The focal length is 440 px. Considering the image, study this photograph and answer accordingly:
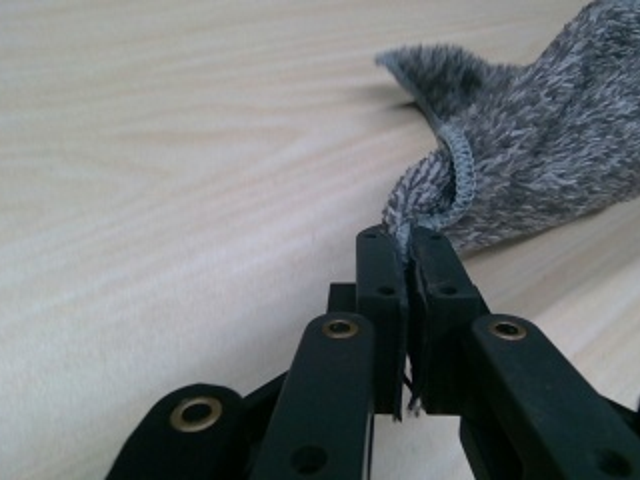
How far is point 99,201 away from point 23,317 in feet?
0.142

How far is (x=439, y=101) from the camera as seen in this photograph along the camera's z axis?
0.207 metres

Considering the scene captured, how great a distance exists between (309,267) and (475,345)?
88mm

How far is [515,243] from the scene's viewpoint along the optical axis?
0.563 feet

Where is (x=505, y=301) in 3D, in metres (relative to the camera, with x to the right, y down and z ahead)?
(0.068, 0.022, 0.154)

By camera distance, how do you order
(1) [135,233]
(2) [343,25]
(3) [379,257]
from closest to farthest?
1. (3) [379,257]
2. (1) [135,233]
3. (2) [343,25]

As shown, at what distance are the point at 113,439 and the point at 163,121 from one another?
0.386 ft

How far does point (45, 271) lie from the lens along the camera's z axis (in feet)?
0.439

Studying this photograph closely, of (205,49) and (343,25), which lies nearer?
(205,49)

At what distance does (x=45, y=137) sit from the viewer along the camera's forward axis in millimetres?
163

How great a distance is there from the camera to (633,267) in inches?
6.90

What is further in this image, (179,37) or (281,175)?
(179,37)

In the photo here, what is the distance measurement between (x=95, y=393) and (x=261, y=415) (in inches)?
2.81

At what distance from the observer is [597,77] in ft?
0.584

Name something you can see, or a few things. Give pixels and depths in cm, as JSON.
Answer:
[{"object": "grey fuzzy cloth", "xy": [581, 131], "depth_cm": 17.1}]

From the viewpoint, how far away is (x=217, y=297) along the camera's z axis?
13.8 centimetres

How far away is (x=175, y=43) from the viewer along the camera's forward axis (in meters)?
0.210

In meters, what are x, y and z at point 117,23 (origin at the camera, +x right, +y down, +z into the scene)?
(-0.094, -0.101, 0.211)
